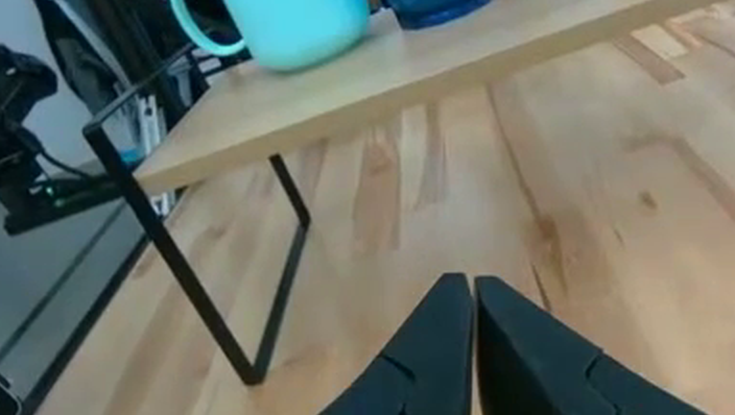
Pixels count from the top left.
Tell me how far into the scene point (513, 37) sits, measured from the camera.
~29.1 cm
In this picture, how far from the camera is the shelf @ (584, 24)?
~27.3 cm
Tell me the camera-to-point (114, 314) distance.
~55.7 cm
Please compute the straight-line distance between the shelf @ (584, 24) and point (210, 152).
~19.0 cm
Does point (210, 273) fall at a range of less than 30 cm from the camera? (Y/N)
N
